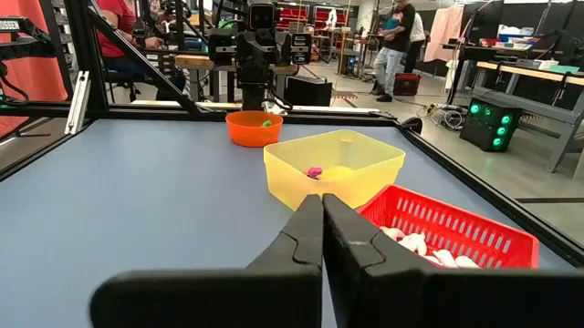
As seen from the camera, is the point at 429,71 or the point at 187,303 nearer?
the point at 187,303

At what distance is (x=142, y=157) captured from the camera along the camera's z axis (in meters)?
0.509

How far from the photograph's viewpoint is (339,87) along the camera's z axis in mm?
4656

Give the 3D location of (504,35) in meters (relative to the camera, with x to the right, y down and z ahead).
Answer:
(2.648, -1.613, 3.675)

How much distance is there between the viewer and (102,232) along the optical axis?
1.079ft

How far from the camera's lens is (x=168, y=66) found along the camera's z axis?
216.0 centimetres

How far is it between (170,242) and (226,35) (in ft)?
1.232

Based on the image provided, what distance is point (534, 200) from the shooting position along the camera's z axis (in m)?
2.188

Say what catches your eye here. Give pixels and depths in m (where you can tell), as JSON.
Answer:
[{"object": "green trinket", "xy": [265, 123]}, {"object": "orange bowl", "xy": [246, 134], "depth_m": 0.575}]

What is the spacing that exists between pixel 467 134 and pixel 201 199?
3682mm

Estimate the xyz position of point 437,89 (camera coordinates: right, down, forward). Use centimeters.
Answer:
(256.9, -131.6, 522.2)

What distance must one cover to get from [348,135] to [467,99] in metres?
4.405

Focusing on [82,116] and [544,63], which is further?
[544,63]

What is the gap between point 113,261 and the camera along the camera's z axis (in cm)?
29.3

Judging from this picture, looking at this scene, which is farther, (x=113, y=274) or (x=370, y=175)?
(x=370, y=175)

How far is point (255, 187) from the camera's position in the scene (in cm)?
44.3

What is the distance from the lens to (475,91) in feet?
11.431

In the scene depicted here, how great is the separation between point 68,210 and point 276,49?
0.400 metres
